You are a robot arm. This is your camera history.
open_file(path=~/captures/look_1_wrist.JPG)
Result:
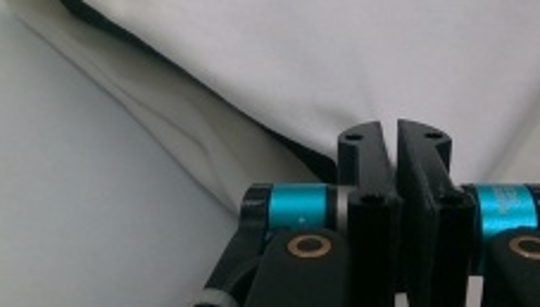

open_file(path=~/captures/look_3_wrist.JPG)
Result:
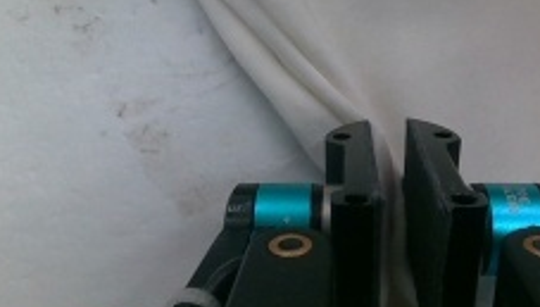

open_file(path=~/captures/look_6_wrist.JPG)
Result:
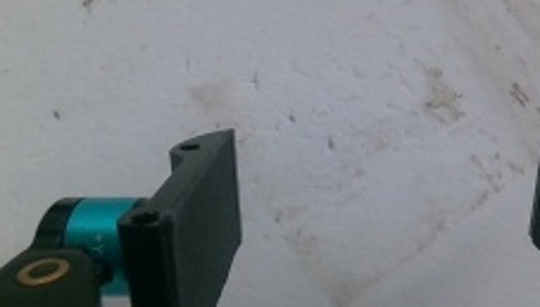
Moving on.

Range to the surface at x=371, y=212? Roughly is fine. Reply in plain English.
Estimated at 6 inches.

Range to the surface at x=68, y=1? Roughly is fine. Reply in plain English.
Its depth is about 7 inches.

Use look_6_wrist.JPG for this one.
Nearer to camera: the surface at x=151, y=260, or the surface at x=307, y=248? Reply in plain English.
The nearer one is the surface at x=151, y=260.

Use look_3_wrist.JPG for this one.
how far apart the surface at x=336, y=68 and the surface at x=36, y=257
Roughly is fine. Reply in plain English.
Straight line: 3 inches.

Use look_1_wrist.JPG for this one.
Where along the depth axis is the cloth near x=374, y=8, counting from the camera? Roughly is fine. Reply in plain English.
Approximately 8 inches.

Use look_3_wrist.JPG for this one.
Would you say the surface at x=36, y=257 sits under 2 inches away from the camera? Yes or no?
no

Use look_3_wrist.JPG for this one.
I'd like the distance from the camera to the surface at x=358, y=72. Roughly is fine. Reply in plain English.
4 inches.

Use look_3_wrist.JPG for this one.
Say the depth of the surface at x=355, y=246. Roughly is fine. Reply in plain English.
About 3 inches from the camera.

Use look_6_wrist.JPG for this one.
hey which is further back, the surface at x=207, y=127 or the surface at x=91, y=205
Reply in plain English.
The farther one is the surface at x=207, y=127.

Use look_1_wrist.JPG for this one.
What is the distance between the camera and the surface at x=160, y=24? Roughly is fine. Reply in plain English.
Roughly 7 inches from the viewpoint.

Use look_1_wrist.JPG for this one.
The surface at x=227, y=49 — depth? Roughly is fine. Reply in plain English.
Around 7 inches.

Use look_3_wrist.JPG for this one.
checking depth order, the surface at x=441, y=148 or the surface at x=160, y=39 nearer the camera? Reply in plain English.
The surface at x=441, y=148, it seems.

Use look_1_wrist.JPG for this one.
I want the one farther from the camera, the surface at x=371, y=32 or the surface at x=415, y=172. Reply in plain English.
The surface at x=371, y=32 is deeper.

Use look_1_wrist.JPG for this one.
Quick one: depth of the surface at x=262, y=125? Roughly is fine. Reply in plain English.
Roughly 7 inches from the viewpoint.

